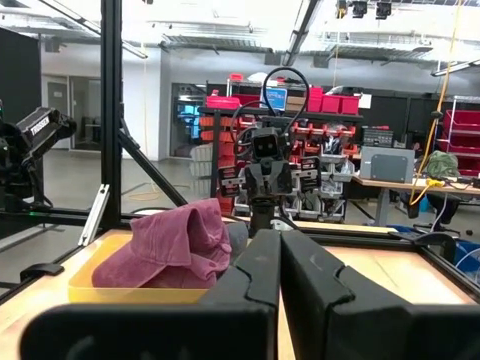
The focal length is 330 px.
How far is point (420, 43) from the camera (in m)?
3.699
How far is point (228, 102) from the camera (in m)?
2.365
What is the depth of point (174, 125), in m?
4.592
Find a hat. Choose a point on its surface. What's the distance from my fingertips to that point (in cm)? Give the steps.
Where the fingertips would meet: at (278, 236), depth: about 10.9 cm
Hat: at (175, 254), depth: about 37.2 cm
Ahead = object depth - fingertip depth = 37.2 - 10.9 = 26.3 cm
Right of the fingertips: about -9.2 cm
Down from the fingertips: about 6.5 cm
Straight-line distance = sqrt(ahead^2 + right^2 + down^2) = sqrt(26.3^2 + (-9.2)^2 + 6.5^2) = 28.6 cm
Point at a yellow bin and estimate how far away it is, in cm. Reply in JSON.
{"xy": [83, 293], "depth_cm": 37.7}
